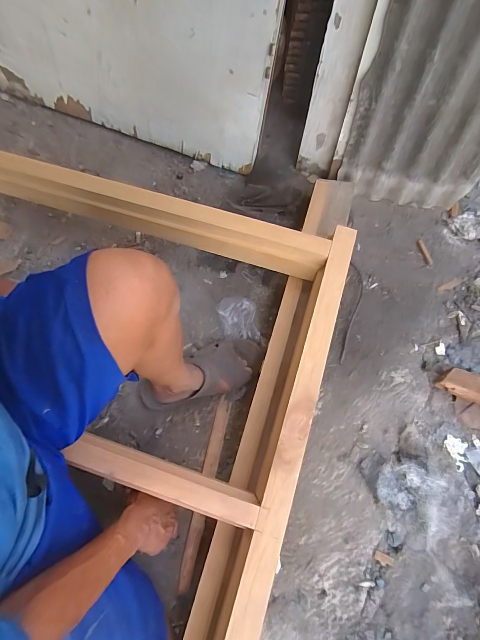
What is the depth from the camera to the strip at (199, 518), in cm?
69.4
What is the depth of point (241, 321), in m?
0.785
